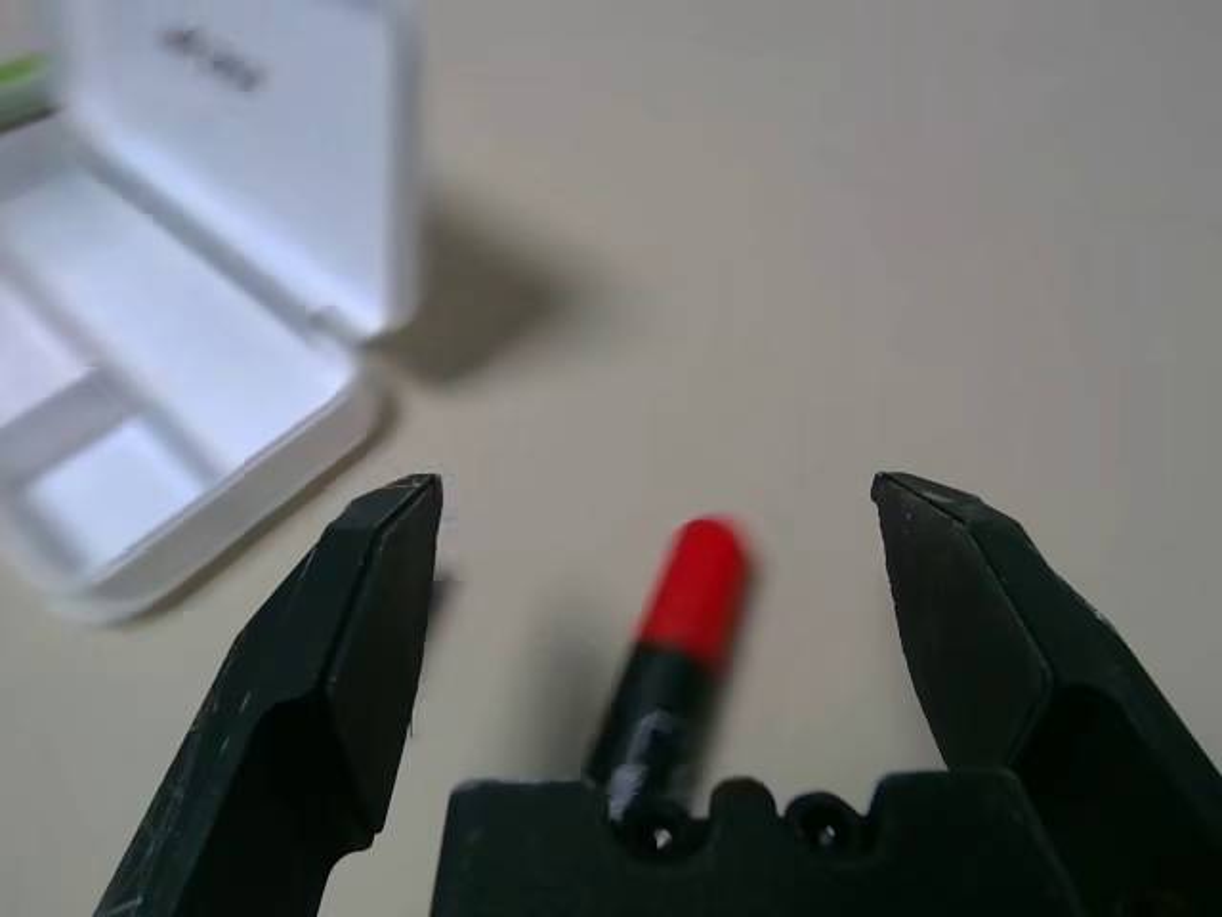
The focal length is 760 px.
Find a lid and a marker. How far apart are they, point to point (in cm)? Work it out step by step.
Lid: at (252, 115), depth ≈ 20.3 cm
Marker: at (684, 639), depth ≈ 14.2 cm
Gap across the image ≈ 16.9 cm
Depth gap = 20.3 - 14.2 = 6.1 cm
Straight-line distance = √(gap across the image² + depth gap²) = √(16.9² + 6.1²) = 18.0 cm
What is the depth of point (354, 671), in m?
0.082
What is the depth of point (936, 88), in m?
0.274
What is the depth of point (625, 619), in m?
0.159
